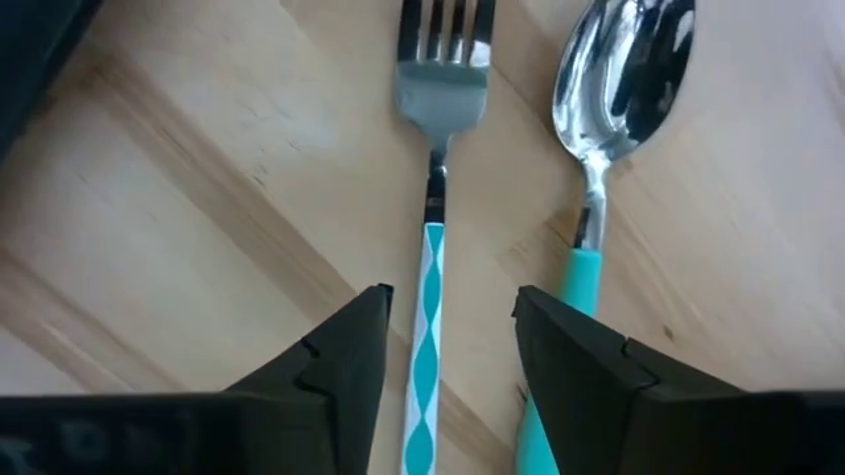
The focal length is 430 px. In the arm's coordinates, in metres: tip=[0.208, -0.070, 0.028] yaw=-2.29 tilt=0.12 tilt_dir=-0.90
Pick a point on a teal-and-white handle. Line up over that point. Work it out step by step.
Teal-and-white handle: at (435, 238)
Spot straight below the gripper: (449, 262)
Gap right in the image: about -0.006 m
Gap up in the image: about 0.011 m
Image right, in the arm's axes = (cos(yaw), sin(yaw)) = (cos(-2.29), sin(-2.29)) = (-0.659, -0.752)
Image up, in the arm's axes = (-sin(yaw), cos(yaw)) = (0.752, -0.659)
Move = gap right * image right + gap up * image up = -0.006 * (-0.659, -0.752) + 0.011 * (0.752, -0.659) = (0.012, -0.003) m
Goal = tip + move = (0.208, -0.070) + (0.012, -0.003) = (0.220, -0.073) m
Distance to move = sqrt(0.012^2 + (-0.003)^2) = 0.012 m
Lined up to begin with (within 0.02 m)? 0.012 < 0.02, so yes
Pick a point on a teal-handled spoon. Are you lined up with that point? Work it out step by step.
Teal-handled spoon: at (601, 158)
Spot straight below the gripper: (449, 262)
Gap right in the image: about 0.048 m
Gap up in the image: about 0.037 m
Image right, in the arm's axes = (cos(yaw), sin(yaw)) = (cos(-2.29), sin(-2.29)) = (-0.659, -0.752)
Image up, in the arm's axes = (-sin(yaw), cos(yaw)) = (0.752, -0.659)
Move = gap right * image right + gap up * image up = 0.048 * (-0.659, -0.752) + 0.037 * (0.752, -0.659) = (-0.004, -0.060) m
Goal = tip + move = (0.208, -0.070) + (-0.004, -0.060) = (0.204, -0.130) m
Distance to move = sqrt((-0.004)^2 + (-0.060)^2) = 0.060 m
Lined up (within 0.02 m)? 0.060 >= 0.02, so no
